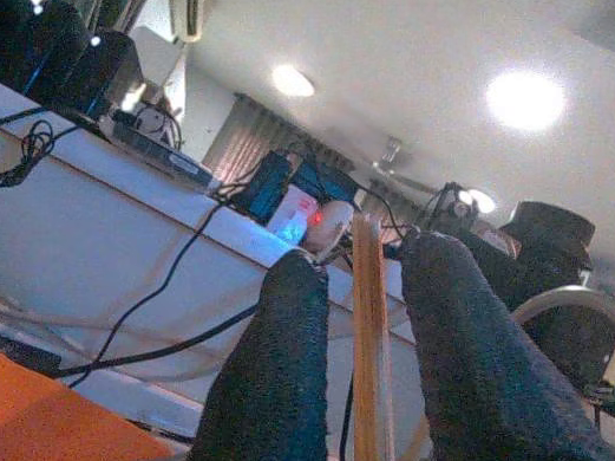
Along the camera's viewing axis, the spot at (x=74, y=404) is 35 centimeters out.
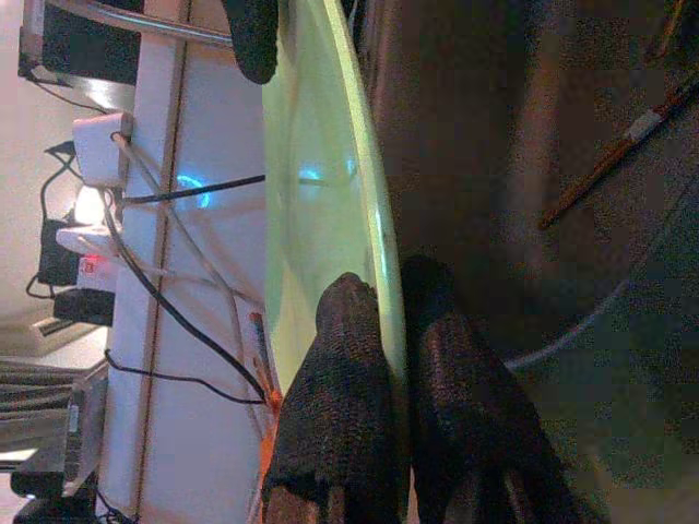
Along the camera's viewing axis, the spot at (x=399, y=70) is 42 centimeters out.
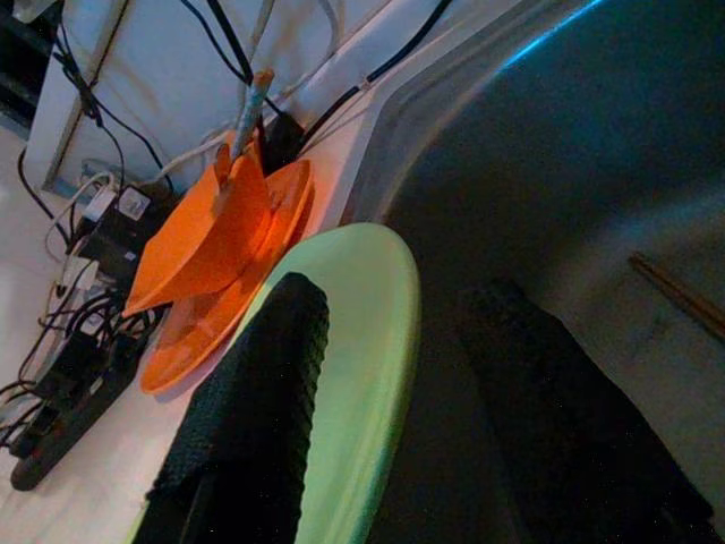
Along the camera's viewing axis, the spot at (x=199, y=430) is 6 centimeters out.
